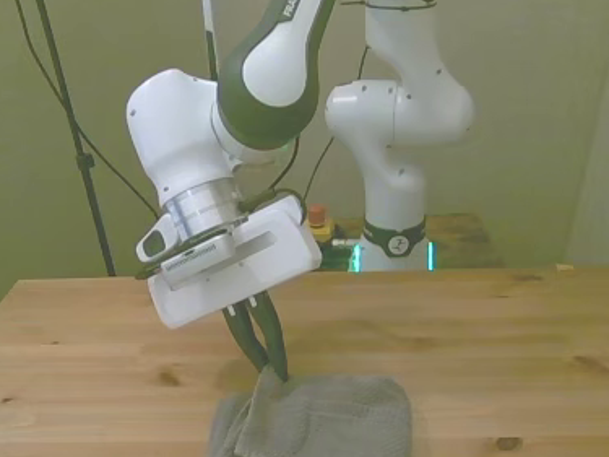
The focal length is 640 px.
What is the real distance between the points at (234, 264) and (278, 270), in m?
0.05
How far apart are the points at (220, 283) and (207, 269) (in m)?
0.02
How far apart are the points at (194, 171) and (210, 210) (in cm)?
4.4
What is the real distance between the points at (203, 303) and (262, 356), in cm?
8.8
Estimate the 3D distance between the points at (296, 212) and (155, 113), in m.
0.18
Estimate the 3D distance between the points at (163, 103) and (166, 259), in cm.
16.2
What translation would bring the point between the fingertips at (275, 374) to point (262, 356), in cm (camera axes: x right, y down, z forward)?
-1.5, -2.0, -0.1
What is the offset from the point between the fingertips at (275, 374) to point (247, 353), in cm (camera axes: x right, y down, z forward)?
-3.0, -2.4, -0.6
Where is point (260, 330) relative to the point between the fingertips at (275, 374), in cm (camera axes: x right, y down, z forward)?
-1.5, -4.9, -1.8
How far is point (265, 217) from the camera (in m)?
0.66
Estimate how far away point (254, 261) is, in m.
0.68
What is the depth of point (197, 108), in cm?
67.5
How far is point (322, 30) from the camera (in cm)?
63.2
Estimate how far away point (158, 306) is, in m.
0.72
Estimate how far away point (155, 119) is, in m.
0.65
